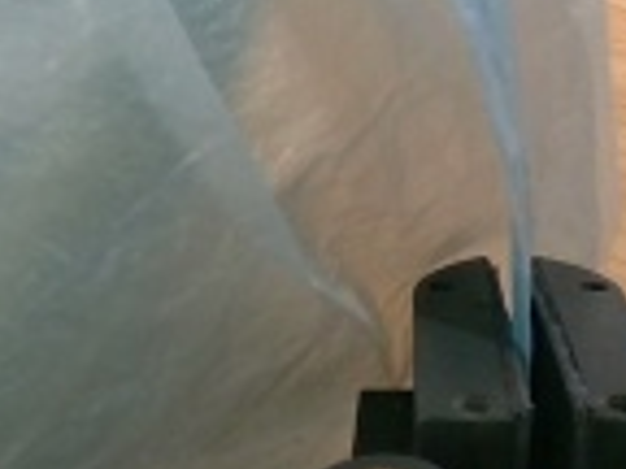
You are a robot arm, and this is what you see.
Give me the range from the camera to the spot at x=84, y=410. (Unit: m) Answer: About 0.110m
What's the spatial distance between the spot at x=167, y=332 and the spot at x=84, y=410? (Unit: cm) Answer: About 1.3cm
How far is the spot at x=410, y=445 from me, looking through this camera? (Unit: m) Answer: About 0.086m
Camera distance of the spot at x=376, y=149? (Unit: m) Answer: About 0.120m
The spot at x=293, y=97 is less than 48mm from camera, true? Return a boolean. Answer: False
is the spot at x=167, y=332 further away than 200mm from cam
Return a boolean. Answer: False
